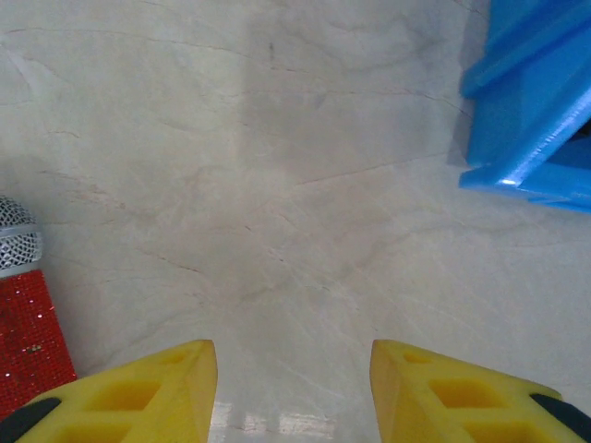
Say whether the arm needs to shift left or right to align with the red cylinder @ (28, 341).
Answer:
Left.
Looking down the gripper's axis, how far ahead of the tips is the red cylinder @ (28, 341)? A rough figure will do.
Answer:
3 inches.
